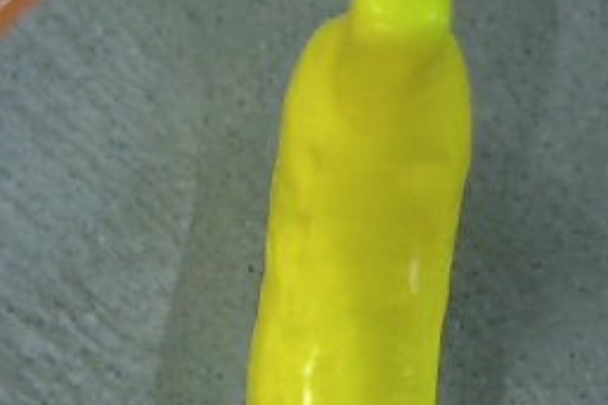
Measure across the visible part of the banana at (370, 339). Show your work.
True size ≈ 3.4 cm
Edges: (255, 328), (439, 347)
Size in the image = sqrt((439 - 255)^2 + (347 - 328)^2) = 185 px
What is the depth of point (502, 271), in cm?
22.7
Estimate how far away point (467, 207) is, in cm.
22.4
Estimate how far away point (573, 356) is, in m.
0.231
